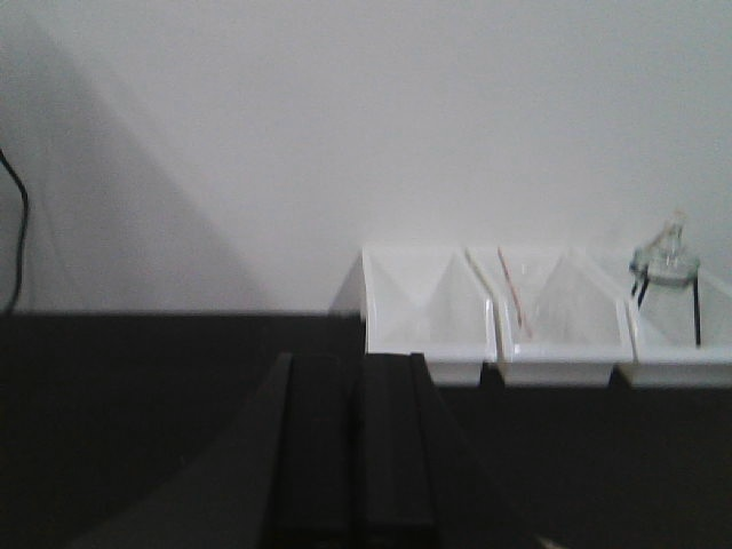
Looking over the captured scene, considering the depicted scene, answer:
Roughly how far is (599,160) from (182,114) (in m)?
0.608

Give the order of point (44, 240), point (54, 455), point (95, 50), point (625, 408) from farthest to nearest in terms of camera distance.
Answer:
point (44, 240) → point (95, 50) → point (625, 408) → point (54, 455)

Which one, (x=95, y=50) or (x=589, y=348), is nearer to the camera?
(x=589, y=348)

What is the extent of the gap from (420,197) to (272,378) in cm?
76.1

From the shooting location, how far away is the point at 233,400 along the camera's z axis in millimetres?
685

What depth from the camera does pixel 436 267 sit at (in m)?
0.876

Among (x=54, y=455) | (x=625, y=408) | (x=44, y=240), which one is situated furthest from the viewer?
(x=44, y=240)

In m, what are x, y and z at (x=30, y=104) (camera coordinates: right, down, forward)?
(-0.447, -0.204, 0.797)

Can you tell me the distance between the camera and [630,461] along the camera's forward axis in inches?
23.68

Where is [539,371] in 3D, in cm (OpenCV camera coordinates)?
(23.4, 15.0, 71.0)

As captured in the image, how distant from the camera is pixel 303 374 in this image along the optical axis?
0.109 m

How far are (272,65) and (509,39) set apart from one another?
0.327 meters

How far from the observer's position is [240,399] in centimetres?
68.7

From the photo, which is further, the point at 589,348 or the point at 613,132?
the point at 613,132

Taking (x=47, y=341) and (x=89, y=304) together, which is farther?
(x=89, y=304)

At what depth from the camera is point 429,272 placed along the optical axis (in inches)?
34.62

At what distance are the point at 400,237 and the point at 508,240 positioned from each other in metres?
0.167

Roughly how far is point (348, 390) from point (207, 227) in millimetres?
786

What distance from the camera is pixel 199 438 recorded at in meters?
0.622

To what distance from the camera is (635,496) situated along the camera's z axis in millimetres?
555

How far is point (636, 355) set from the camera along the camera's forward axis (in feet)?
2.255

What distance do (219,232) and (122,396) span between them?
278mm

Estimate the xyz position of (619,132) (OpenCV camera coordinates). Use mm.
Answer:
(387, -172, 825)
